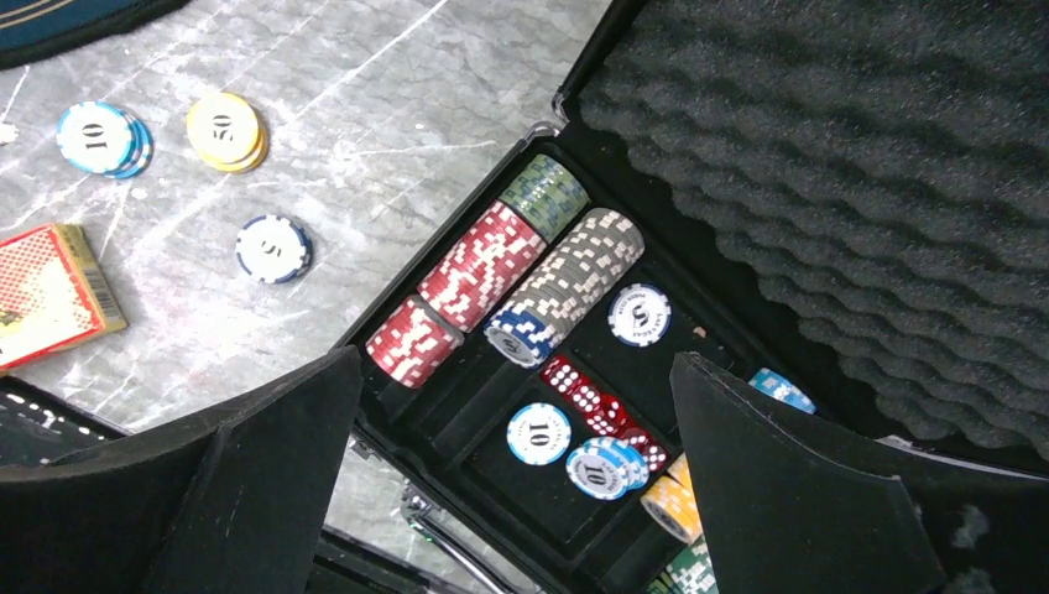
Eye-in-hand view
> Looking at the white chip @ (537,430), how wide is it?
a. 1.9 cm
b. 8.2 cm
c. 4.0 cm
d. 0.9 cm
c. 4.0 cm
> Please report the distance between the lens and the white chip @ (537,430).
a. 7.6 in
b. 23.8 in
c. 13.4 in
c. 13.4 in
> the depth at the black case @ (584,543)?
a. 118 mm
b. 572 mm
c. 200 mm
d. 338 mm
d. 338 mm
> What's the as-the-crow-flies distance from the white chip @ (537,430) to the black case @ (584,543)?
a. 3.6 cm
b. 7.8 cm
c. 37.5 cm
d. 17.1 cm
b. 7.8 cm
